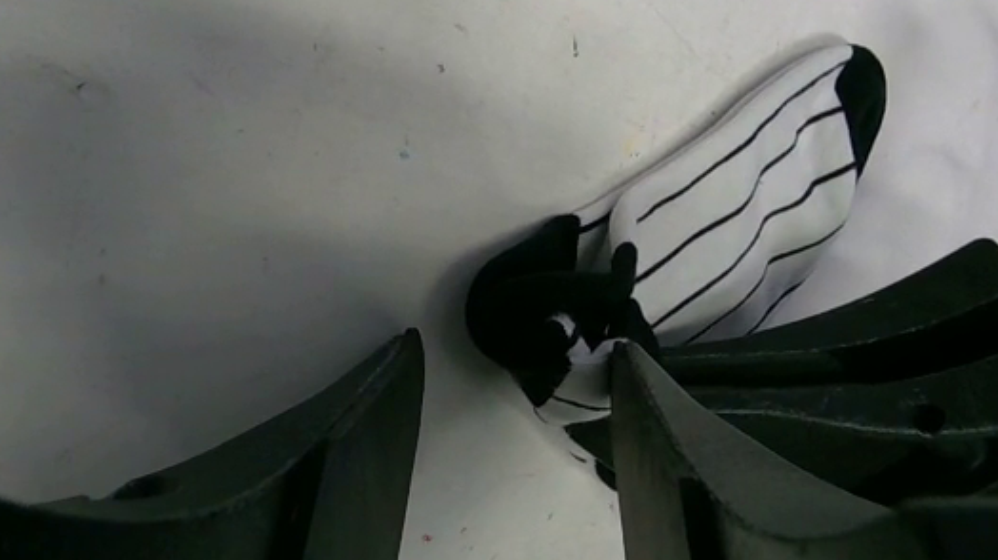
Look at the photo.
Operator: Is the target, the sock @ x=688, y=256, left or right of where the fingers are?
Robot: Right.
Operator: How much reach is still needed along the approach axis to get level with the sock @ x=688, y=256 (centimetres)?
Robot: Approx. 5.3 cm.
